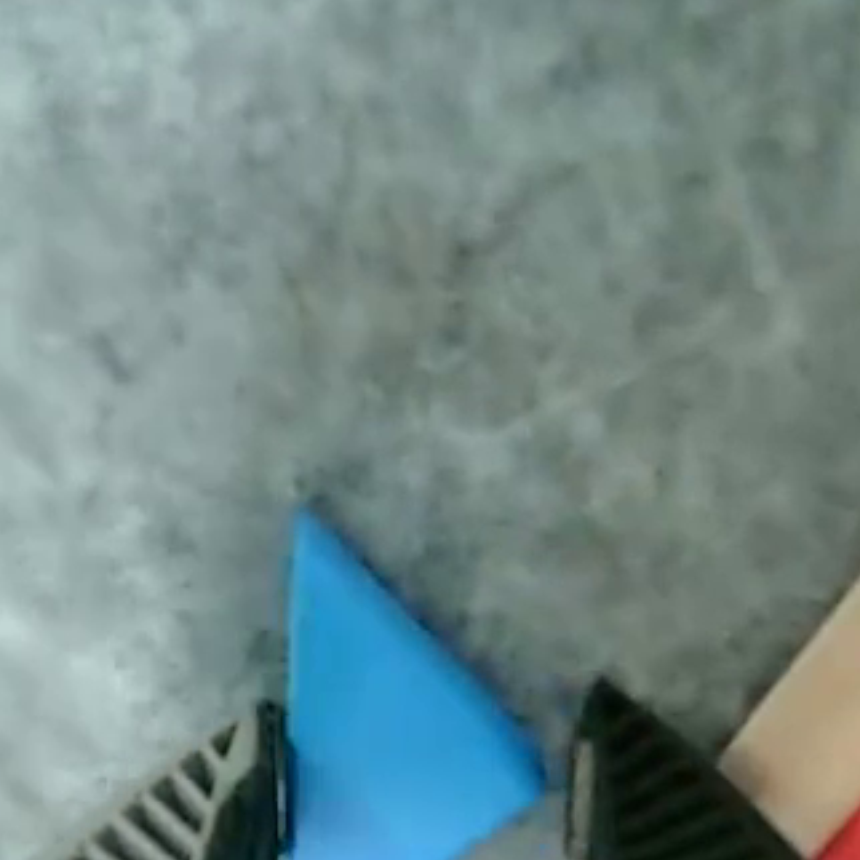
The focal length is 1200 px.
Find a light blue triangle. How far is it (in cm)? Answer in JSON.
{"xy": [380, 749], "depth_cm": 11.2}
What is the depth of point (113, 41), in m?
0.096
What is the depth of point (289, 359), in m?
0.106
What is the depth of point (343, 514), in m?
0.111
